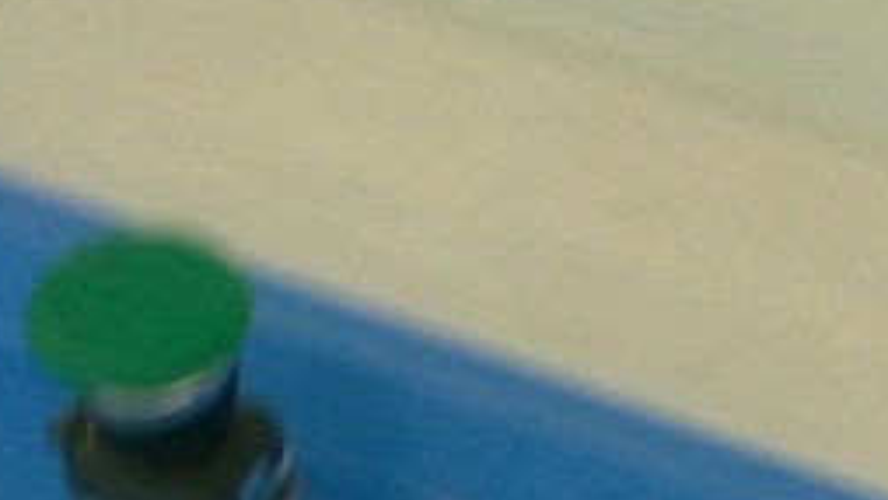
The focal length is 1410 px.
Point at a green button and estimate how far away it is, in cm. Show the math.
Location: (134, 309)
Opposite edges: (26, 311), (249, 311)
Size in the image = 249 - 26 = 223 px
Physical size: about 3.7 cm
Distance = focal length * physical size / size in the image = 1410 * 3.7 / 223 = 23.4 cm
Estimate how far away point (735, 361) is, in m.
0.351
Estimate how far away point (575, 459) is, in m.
0.288
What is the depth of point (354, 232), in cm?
36.5
